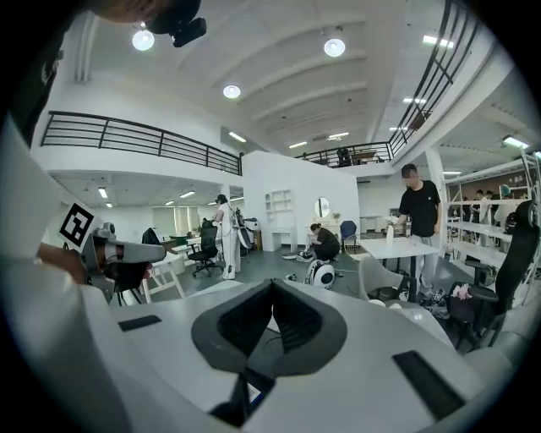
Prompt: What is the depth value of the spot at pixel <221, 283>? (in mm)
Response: 794 mm

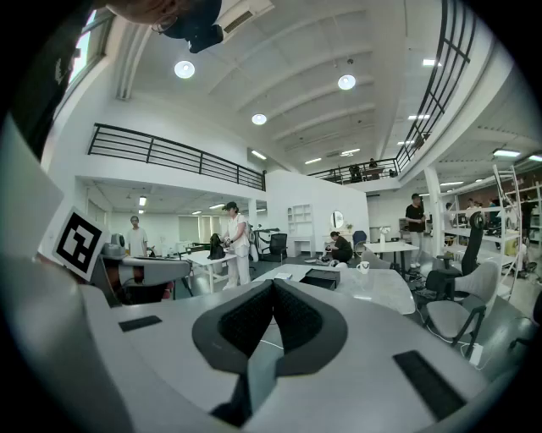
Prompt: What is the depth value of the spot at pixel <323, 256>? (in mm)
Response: 3669 mm

